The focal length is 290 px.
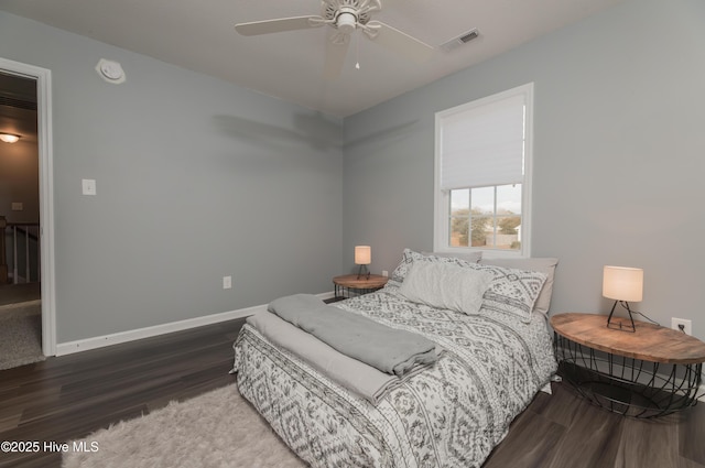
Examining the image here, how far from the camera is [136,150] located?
277cm

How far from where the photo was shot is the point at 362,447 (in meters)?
1.07

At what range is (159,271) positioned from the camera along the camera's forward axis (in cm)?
292

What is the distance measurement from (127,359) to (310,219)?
2442 millimetres

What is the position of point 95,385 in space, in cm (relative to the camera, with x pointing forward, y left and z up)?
(203, 179, -106)

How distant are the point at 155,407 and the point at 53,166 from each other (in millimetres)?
2120

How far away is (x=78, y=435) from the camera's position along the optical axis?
156 centimetres

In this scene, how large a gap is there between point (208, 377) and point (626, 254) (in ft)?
10.3

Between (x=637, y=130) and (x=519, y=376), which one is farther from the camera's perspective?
(x=637, y=130)

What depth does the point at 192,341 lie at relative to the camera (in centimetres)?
278

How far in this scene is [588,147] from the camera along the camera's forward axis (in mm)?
2234

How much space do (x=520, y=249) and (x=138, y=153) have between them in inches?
144

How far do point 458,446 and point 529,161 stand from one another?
7.41 feet

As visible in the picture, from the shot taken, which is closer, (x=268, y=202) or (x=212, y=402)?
(x=212, y=402)

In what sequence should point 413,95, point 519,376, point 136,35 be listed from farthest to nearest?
point 413,95 > point 136,35 > point 519,376

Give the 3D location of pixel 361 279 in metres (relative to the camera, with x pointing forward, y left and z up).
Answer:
(3.52, -0.11, -0.54)

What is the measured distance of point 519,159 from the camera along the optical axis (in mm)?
2615

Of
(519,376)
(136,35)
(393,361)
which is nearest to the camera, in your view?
(393,361)

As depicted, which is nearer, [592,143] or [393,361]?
[393,361]

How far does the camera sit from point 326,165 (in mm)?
4234

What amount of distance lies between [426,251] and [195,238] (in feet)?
8.32

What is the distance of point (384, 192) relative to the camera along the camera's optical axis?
3.78 metres

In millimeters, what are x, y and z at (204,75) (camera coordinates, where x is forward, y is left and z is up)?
(3141, 1590, 1702)
